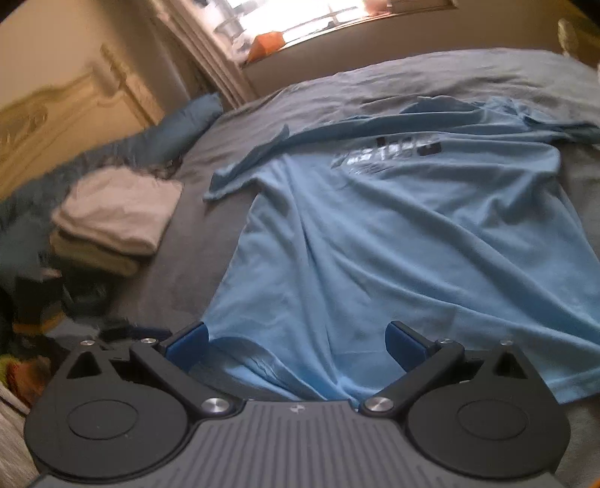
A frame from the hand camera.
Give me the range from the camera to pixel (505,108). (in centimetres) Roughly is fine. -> 29 centimetres
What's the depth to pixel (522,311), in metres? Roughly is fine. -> 0.15 metres
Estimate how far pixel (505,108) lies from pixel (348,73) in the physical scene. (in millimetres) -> 621 millimetres
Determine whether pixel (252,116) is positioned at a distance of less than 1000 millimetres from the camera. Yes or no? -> yes
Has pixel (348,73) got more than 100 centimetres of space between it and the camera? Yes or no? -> no
